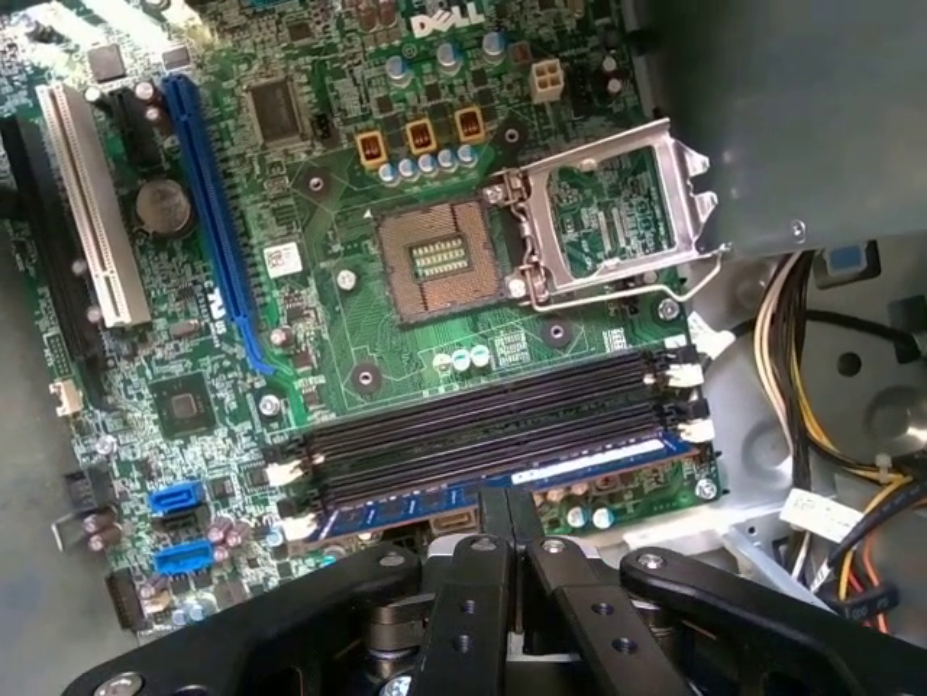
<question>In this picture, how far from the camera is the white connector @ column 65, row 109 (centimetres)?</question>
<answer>About 20.1 cm.</answer>
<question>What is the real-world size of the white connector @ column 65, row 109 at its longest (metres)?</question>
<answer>around 0.089 m</answer>
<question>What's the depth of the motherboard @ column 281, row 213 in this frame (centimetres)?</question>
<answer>Looks like 21.5 cm.</answer>
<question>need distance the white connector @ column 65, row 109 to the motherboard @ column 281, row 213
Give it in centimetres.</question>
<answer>The distance is about 8.1 cm.</answer>
